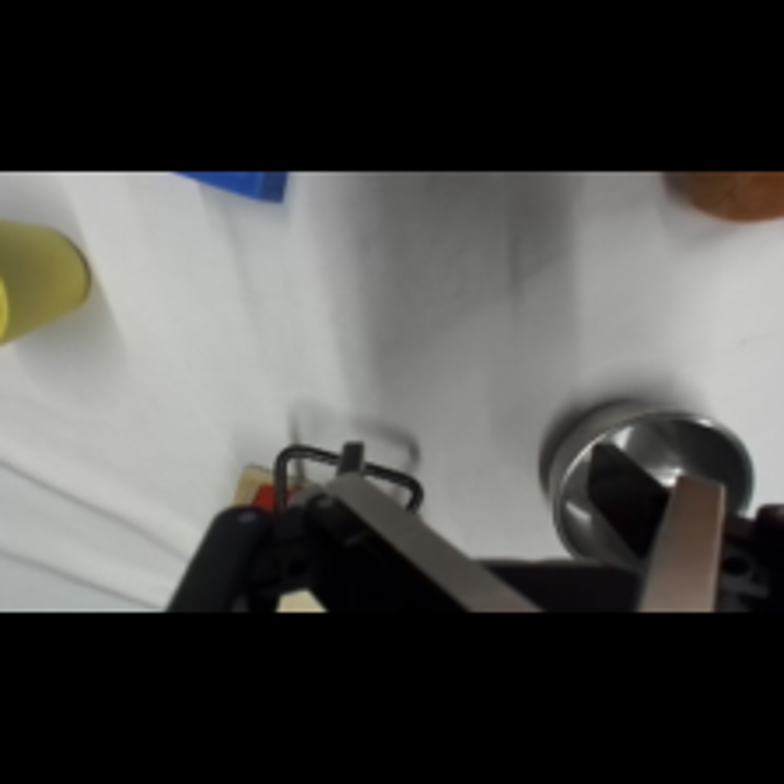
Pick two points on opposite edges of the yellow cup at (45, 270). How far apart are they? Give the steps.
Real span ≈ 5.8 cm
Opposite edges: (45, 229), (45, 323)
Span in the image = 323 - 229 = 94 px
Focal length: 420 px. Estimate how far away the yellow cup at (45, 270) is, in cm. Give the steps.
Depth = focal length * real span / span in the image = 420 * 5.8 / 94 = 25.9 cm
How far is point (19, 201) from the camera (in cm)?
27.1
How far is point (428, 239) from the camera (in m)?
0.28
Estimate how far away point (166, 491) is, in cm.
34.5
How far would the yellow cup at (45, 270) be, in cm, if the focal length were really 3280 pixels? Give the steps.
Depth = focal length * real span / span in the image = 3280 * 5.8 / 94 = 202.4 cm
